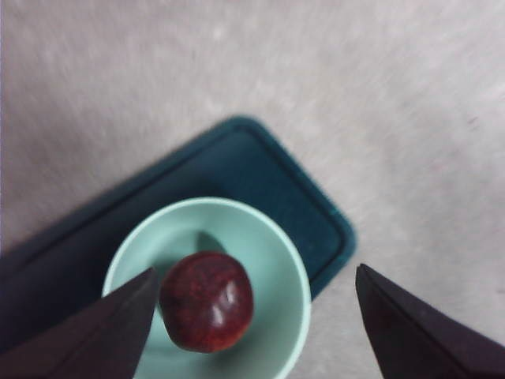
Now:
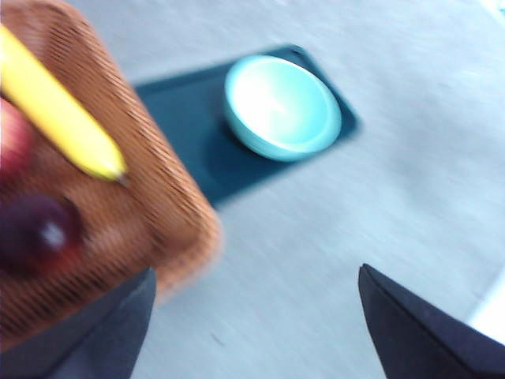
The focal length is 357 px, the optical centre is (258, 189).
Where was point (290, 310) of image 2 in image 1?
out of view
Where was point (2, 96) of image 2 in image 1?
out of view
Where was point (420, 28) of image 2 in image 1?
[430, 32]
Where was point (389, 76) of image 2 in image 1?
[389, 132]
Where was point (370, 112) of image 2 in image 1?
[365, 207]
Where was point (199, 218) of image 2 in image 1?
out of view
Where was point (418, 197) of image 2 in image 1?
hidden
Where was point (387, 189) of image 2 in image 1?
hidden
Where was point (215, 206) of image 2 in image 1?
out of view
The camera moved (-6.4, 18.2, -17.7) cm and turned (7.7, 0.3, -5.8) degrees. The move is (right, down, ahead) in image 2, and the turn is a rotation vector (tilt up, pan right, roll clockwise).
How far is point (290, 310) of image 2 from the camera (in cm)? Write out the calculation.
Match in image 1: out of view, so can't triangulate
Estimated depth ~ 34.0 cm
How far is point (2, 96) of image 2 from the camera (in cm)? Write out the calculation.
Match in image 1: out of view, so can't triangulate
Estimated depth ~ 28.6 cm
